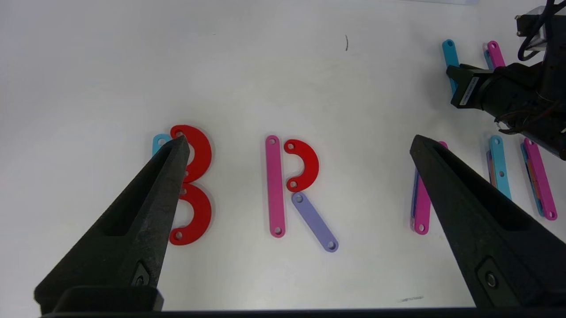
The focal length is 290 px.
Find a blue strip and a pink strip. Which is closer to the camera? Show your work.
Blue strip: at (449, 45), depth ≈ 47.2 cm
Pink strip: at (276, 201), depth ≈ 35.6 cm
Comparison: 35.6 < 47.2
Closer: pink strip
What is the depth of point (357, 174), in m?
0.389
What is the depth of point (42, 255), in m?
0.303
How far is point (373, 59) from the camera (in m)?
0.438
